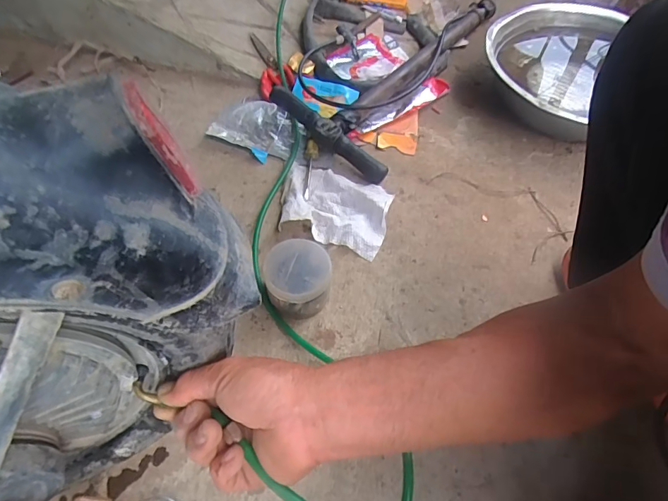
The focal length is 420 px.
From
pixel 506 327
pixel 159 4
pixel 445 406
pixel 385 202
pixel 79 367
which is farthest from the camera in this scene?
pixel 159 4

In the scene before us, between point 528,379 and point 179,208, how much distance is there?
0.824 feet

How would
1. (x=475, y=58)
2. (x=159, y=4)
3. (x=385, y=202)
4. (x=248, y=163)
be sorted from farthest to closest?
(x=475, y=58), (x=159, y=4), (x=248, y=163), (x=385, y=202)

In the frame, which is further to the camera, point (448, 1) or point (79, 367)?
point (448, 1)

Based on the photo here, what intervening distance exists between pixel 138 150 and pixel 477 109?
0.843 metres

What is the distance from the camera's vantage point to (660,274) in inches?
10.72

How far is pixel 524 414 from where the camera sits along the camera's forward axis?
290 mm

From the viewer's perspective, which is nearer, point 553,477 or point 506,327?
point 506,327

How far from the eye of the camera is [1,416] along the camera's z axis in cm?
18.5

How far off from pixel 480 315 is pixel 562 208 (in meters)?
0.283

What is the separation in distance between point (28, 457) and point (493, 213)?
25.52 inches

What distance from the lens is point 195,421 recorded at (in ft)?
0.981

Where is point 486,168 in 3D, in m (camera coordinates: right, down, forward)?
(0.273, -0.146, 0.758)

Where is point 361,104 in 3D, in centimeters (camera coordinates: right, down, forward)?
(4.8, -25.6, 74.2)

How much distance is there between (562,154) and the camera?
80.7 centimetres

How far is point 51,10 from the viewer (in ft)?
2.902

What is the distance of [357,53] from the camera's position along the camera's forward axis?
0.911 m

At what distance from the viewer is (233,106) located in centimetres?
78.9

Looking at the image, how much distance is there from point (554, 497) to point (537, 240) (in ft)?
1.177

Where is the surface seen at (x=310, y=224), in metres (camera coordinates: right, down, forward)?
(-0.034, -0.038, 0.617)

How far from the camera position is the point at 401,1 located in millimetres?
1003

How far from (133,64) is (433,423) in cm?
88.0
